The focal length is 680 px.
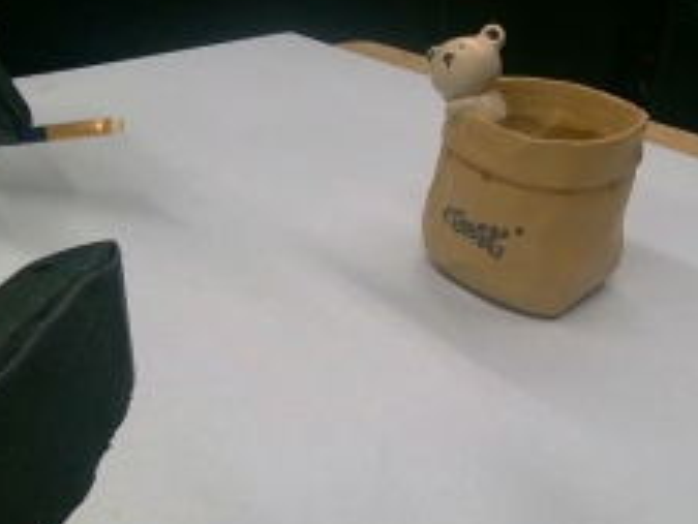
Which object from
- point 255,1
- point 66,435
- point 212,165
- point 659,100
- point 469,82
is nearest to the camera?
point 66,435

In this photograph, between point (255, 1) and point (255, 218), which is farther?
point (255, 1)

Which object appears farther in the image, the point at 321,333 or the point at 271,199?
the point at 271,199

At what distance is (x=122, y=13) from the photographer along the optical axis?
1255 mm

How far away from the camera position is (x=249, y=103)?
508 mm

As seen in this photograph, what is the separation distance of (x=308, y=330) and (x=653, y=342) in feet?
0.44

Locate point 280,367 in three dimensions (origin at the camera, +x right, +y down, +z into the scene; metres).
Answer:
(-0.025, 0.038, 0.248)

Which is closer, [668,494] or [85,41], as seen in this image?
[668,494]

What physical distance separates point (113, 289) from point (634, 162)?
215 mm

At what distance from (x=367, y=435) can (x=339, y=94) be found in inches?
14.36

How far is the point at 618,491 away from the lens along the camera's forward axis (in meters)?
0.20

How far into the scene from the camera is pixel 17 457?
0.07 meters

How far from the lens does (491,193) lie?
0.835 feet

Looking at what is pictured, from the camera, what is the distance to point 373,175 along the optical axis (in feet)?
1.30

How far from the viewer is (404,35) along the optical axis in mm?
1614

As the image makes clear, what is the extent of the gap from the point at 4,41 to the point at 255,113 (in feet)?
2.85

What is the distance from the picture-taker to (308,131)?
456mm

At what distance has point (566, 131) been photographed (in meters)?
0.29

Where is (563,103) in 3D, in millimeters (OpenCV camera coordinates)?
(94, -69, 288)

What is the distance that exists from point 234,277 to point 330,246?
50 millimetres

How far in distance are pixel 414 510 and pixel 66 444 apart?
138 millimetres

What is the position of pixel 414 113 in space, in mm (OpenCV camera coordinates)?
(48, -110, 492)

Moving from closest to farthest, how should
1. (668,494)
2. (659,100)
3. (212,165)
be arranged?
1. (668,494)
2. (212,165)
3. (659,100)
